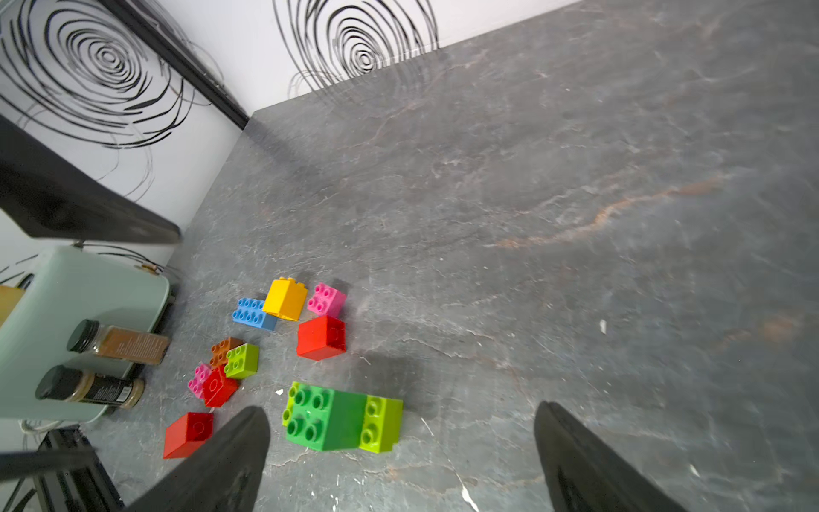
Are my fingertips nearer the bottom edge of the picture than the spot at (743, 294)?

Yes.

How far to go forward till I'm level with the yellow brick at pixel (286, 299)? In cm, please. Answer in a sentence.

To be level with the yellow brick at pixel (286, 299), the gripper must still advance 22.1 centimeters.

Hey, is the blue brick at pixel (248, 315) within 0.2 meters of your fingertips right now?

No

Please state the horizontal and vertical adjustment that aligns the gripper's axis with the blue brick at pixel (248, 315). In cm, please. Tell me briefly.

Move the gripper 20.0 centimeters left and 14.3 centimeters down.

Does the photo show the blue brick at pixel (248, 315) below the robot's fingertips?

No.

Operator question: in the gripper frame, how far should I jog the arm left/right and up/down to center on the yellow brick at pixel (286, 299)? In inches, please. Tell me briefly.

Go 5.5 inches left and 4.3 inches down.

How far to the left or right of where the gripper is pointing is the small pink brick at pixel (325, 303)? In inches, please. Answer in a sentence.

The lateral move that lines the hand up with the small pink brick at pixel (325, 303) is 3.4 inches left.

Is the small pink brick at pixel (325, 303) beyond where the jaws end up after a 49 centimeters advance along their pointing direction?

No

